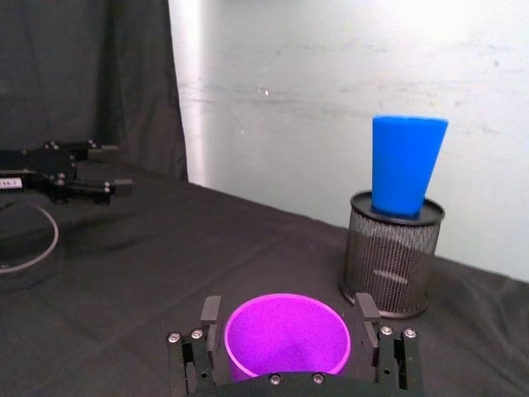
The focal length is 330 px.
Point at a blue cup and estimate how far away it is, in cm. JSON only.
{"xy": [407, 142], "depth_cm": 26.4}
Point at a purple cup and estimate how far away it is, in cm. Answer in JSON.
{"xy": [279, 332], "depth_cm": 17.2}
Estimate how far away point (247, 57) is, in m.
0.865
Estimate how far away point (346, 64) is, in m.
0.713
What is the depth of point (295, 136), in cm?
83.9
